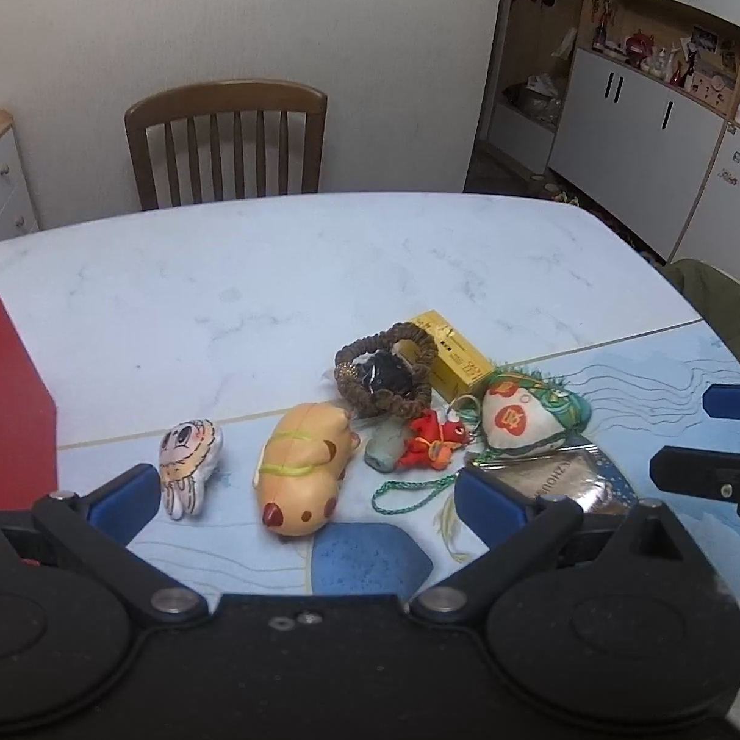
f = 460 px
The object referred to as the pig toy is roughly 3.0 in long.
The physical width of the pig toy comes out to 1.8 in.
In the depth comparison of the table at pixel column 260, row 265 and the pig toy, the closer one is the pig toy.
The actual distance between the pig toy at pixel column 305, row 475 and the table is close to 9.7 in.
